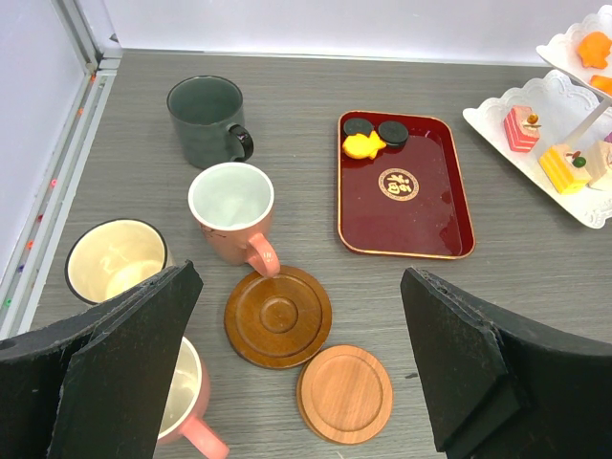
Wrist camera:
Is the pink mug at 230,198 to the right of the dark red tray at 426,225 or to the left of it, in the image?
left
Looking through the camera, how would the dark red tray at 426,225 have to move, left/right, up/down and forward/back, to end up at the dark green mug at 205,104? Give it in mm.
left by 285 millimeters / up by 159 millimeters / forward by 15 millimeters
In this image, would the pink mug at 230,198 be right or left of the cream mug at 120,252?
right
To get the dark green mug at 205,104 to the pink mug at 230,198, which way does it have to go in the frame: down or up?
down
